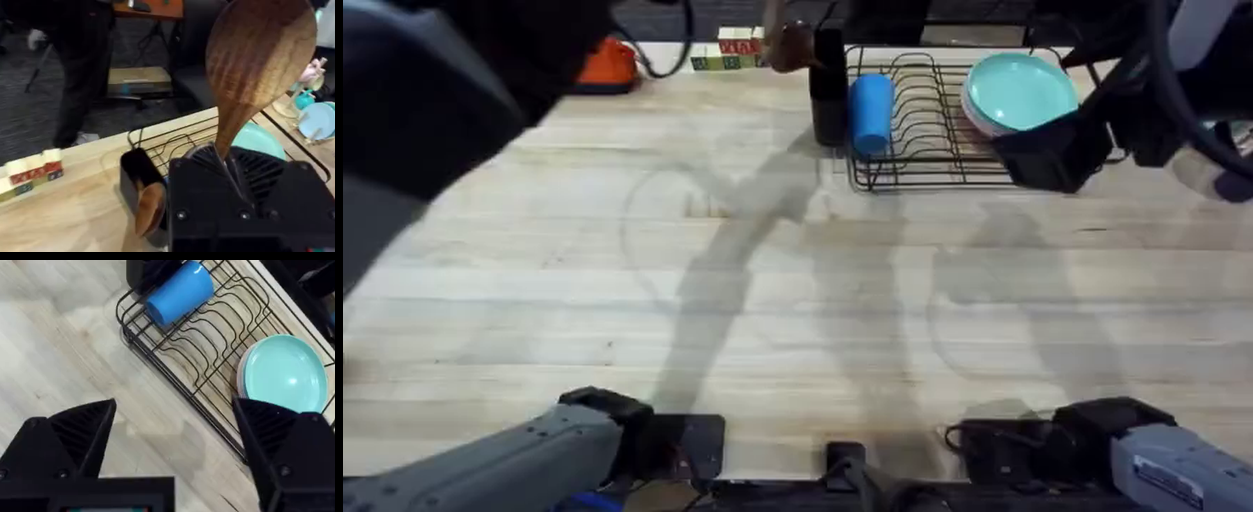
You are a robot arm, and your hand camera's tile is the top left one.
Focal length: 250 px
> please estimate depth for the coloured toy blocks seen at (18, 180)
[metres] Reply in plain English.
Relative to the camera, the coloured toy blocks seen at (18, 180) sits at a depth of 0.453 metres.
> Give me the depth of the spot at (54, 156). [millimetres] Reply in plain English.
The spot at (54, 156) appears at a camera distance of 483 millimetres.
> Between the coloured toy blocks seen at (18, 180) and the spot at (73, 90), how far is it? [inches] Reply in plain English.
The distance from the spot at (73, 90) to the coloured toy blocks seen at (18, 180) is 33.0 inches.
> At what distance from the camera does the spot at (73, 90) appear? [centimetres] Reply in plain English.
The camera sees the spot at (73, 90) at a depth of 122.5 centimetres.
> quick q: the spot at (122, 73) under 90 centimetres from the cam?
No
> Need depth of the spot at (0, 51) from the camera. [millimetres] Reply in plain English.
From the lens, the spot at (0, 51) is about 2031 millimetres away.
